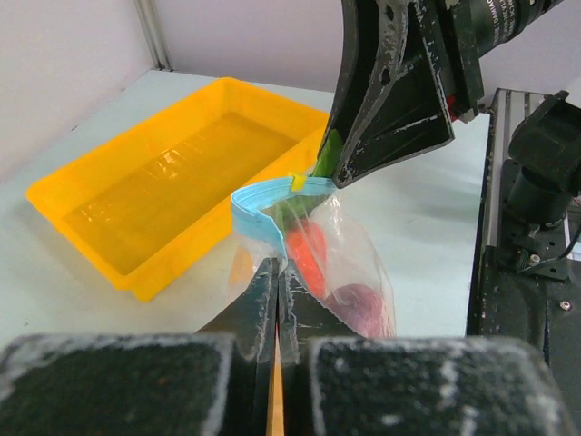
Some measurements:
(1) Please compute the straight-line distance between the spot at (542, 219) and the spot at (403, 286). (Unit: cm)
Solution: 18.1
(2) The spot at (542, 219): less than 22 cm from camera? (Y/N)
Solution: N
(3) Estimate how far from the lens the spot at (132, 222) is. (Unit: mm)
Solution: 535
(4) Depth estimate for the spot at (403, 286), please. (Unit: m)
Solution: 0.439
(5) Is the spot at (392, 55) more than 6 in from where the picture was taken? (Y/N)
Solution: Y
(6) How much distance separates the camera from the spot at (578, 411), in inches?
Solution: 13.1
